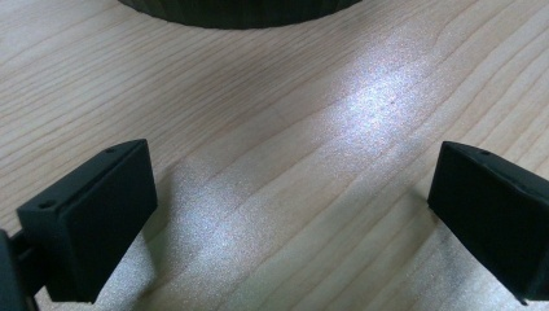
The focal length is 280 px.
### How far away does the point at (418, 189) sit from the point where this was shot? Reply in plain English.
Along the camera's viewing axis, the point at (418, 189) is 10 centimeters out.

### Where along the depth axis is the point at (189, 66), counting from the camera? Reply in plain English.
From the viewpoint of this photo, the point at (189, 66) is 12 centimeters away.

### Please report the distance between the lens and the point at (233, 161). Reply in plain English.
The point at (233, 161) sits 10 centimeters from the camera.

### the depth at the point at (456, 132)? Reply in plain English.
The distance between the camera and the point at (456, 132) comes out to 11 centimeters.

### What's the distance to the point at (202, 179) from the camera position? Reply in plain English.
Along the camera's viewing axis, the point at (202, 179) is 10 centimeters out.

